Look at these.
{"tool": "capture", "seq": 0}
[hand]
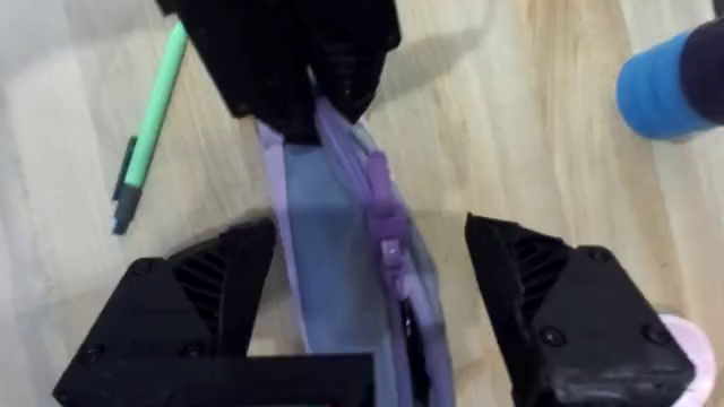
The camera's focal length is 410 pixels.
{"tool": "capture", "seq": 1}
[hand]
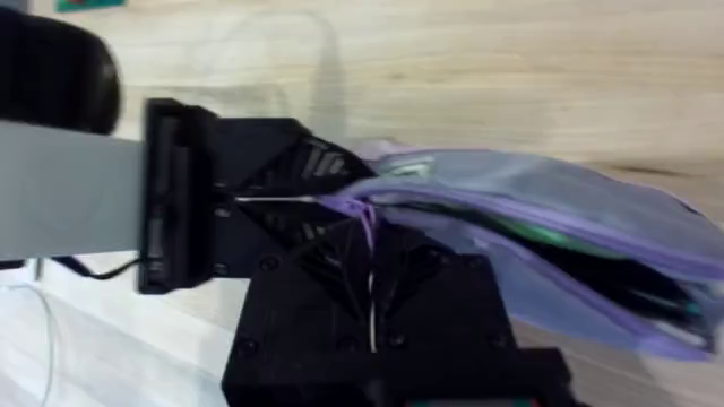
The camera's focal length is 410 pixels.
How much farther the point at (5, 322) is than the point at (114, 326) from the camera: 0.13 m.
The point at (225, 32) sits 0.41 m from the camera.
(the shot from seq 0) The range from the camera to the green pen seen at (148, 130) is 0.27 m.
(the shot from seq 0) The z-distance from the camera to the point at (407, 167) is 0.31 m.
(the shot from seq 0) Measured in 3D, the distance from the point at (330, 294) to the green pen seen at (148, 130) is 0.16 m.
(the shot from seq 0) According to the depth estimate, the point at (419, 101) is 0.31 m from the camera.
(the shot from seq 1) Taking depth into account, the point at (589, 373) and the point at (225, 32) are 0.42 m apart.
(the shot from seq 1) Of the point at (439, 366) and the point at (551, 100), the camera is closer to the point at (439, 366).
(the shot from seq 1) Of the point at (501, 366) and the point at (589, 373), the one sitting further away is the point at (589, 373).
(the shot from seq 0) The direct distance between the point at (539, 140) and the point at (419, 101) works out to 0.10 m.
